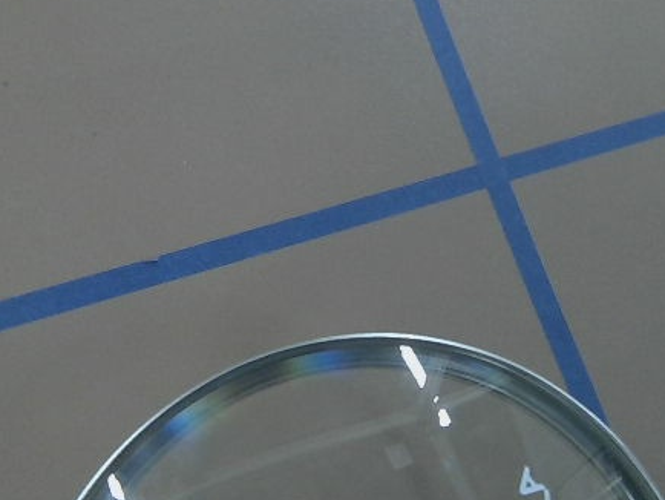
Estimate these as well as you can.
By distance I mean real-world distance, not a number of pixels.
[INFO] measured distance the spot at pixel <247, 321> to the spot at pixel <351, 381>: 5 cm.
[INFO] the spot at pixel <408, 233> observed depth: 27 cm.
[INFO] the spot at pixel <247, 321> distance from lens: 26 cm.
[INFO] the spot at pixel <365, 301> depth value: 26 cm.
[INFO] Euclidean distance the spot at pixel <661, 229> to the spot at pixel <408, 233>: 11 cm.
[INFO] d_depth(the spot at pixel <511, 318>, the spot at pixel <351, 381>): 5 cm.
